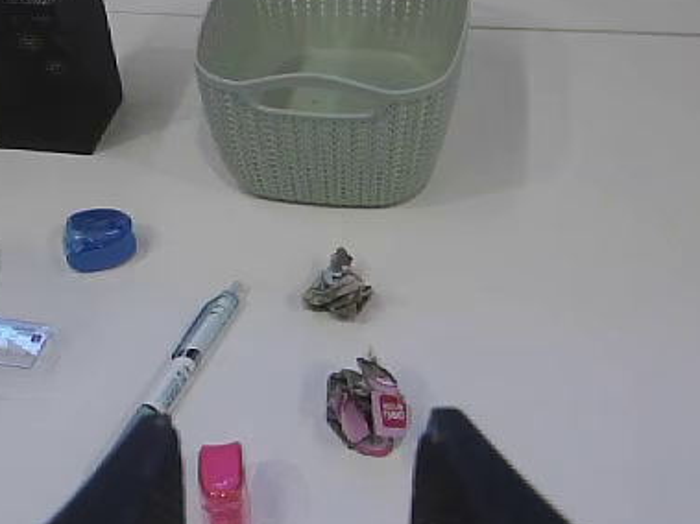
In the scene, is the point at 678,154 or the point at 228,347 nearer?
the point at 228,347

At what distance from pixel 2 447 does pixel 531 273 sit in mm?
291

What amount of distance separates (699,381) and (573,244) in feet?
0.355

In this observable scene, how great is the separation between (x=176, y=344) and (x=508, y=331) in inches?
6.87

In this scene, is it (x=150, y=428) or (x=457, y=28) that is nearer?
(x=150, y=428)

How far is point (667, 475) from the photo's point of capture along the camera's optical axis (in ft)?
1.368

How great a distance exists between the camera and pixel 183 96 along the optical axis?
64.4 centimetres

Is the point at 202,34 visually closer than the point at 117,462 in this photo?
No

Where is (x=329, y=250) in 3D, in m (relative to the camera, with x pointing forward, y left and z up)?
(0.526, 0.012, 0.007)

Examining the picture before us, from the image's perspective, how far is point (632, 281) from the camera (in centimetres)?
50.6

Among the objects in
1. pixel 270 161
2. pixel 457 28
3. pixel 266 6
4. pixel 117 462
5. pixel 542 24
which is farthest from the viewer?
pixel 542 24

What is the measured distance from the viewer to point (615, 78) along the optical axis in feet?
2.138

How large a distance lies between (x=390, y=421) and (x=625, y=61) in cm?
38.1

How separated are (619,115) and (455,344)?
0.787 ft

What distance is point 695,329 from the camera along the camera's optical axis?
0.481 m

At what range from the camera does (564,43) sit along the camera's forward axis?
2.256ft

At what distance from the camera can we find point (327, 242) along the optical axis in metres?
0.532

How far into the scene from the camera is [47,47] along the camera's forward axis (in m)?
0.541

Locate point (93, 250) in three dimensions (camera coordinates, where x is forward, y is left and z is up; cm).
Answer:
(50.3, 14.4, 0.7)

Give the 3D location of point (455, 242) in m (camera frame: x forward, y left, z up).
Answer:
(0.531, -0.061, 0.011)

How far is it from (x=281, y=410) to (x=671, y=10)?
477 mm

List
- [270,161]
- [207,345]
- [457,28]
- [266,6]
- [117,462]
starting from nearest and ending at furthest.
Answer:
[117,462] → [207,345] → [270,161] → [457,28] → [266,6]

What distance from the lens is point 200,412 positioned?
44.2 centimetres
